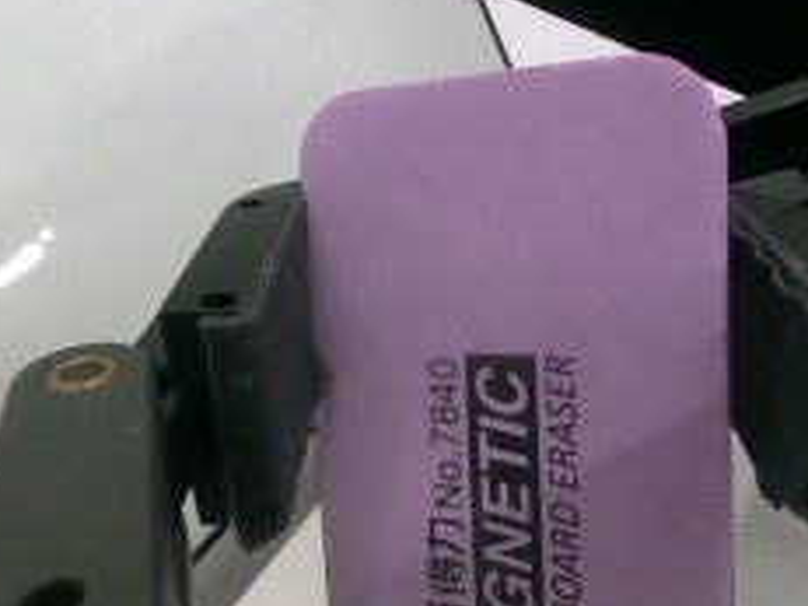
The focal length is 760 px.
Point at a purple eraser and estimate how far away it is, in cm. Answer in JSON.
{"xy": [515, 190], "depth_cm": 9.4}
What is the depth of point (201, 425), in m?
0.083
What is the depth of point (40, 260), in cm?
16.2
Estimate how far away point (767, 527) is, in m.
0.252
